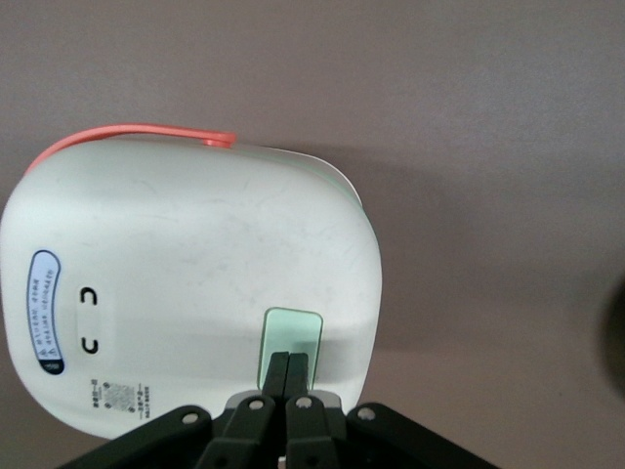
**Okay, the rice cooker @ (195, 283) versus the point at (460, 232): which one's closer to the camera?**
rice cooker @ (195, 283)

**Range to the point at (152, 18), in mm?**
311

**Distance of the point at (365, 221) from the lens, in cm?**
17.6

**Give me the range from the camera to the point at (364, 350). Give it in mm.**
178

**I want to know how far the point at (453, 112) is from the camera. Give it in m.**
0.310

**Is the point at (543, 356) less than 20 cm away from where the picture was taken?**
No

